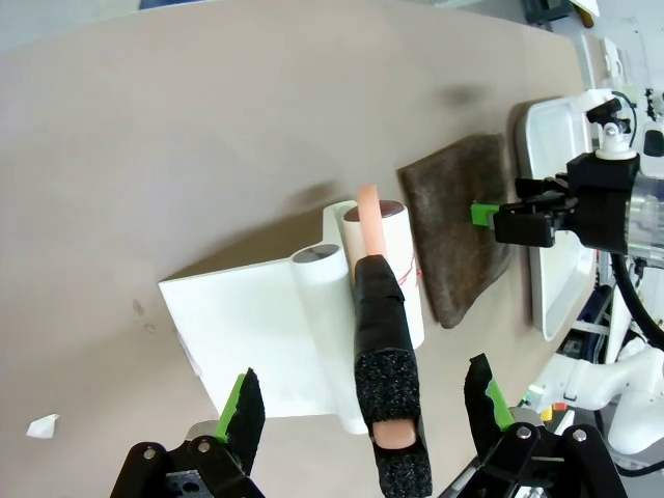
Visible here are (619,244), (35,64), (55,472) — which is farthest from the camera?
(619,244)

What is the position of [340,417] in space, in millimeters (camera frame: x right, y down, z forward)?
(5, 92, 200)

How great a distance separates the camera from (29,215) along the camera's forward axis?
0.154 m

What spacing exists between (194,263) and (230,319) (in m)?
0.043

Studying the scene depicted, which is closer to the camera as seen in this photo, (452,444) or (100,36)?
(100,36)

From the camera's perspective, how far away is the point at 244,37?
0.702 feet

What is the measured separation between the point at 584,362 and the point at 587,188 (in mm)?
651

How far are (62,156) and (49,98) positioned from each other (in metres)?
0.035

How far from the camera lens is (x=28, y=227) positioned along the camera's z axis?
0.506ft

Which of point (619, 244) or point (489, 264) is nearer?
point (619, 244)

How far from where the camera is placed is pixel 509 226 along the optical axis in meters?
0.317

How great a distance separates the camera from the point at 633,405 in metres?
0.577

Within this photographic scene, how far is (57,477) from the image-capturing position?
0.542 ft

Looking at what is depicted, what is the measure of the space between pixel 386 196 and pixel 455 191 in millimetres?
86

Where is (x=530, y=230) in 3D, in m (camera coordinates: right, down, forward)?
(0.176, -0.021, 0.302)

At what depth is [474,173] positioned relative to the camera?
36.1 centimetres

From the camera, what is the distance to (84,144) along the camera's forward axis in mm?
168

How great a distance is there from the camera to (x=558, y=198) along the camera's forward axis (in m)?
0.310

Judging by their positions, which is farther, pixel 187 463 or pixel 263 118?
pixel 263 118

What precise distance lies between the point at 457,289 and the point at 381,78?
0.698ft

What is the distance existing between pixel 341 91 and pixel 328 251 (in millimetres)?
153

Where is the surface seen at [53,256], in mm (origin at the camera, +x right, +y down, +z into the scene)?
(-150, 1, 165)

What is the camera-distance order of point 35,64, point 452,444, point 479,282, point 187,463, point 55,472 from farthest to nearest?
point 452,444 → point 479,282 → point 55,472 → point 35,64 → point 187,463
